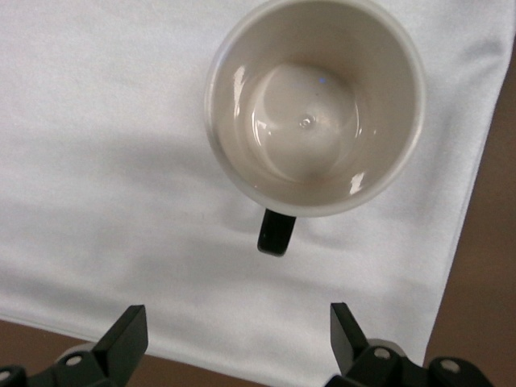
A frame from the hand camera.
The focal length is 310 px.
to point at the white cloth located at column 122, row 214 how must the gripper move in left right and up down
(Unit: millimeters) 91 millimetres to the left; 37 millimetres up
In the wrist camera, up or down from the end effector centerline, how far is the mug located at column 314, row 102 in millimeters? 115 millimetres up
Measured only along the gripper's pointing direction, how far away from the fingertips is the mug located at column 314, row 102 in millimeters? ~53 millimetres
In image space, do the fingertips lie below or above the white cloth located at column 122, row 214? below
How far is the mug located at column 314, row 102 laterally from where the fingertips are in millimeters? 47 millimetres to the right
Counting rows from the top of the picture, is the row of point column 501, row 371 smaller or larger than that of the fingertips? larger
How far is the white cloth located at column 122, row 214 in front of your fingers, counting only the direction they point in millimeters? ~74 millimetres
